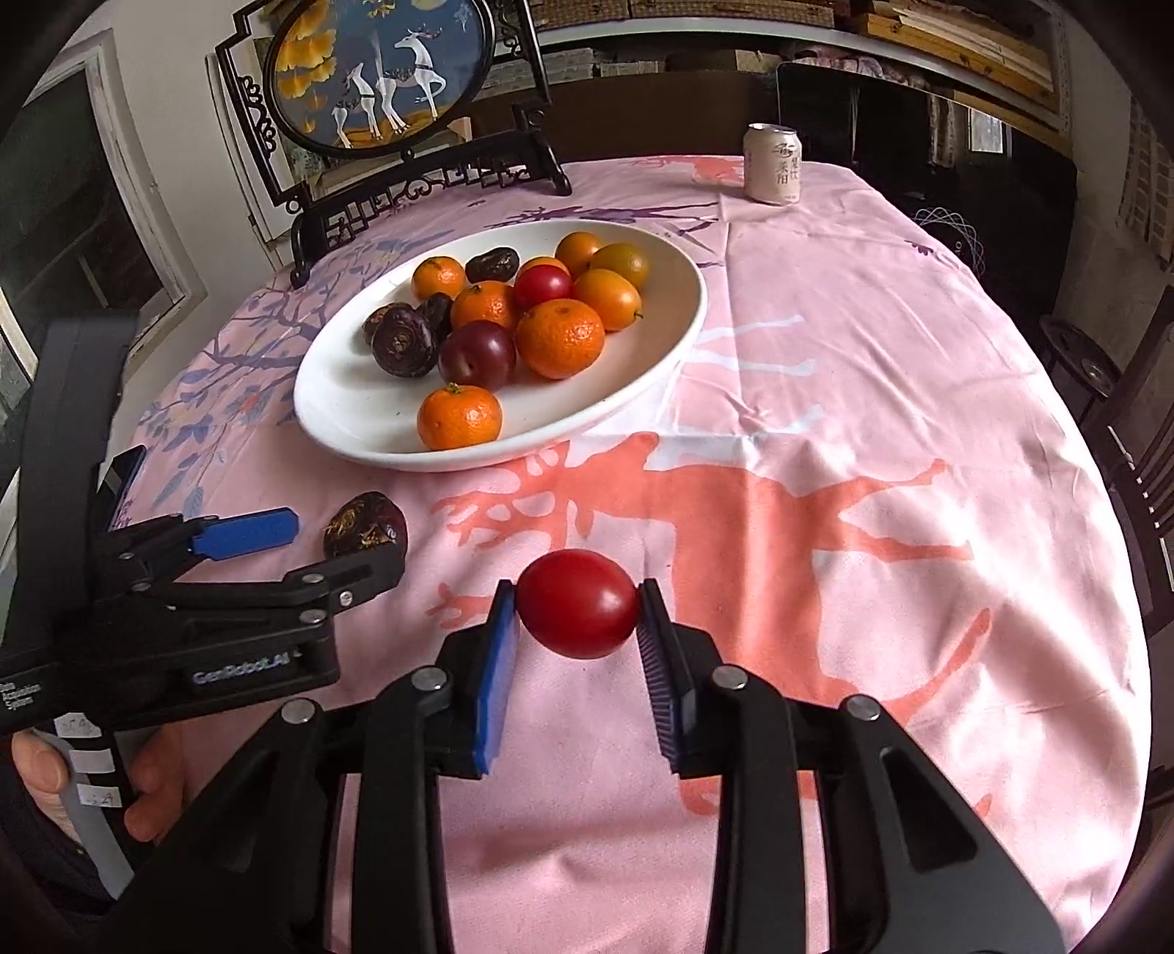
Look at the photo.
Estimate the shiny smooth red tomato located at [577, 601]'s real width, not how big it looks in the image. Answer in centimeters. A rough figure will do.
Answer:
3 centimeters
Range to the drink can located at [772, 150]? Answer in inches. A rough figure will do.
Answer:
13 inches
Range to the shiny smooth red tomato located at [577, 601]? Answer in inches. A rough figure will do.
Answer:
4 inches
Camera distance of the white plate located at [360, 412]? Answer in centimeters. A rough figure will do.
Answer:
24 centimeters
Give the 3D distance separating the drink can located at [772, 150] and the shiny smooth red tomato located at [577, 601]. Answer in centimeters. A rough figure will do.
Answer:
48 centimeters
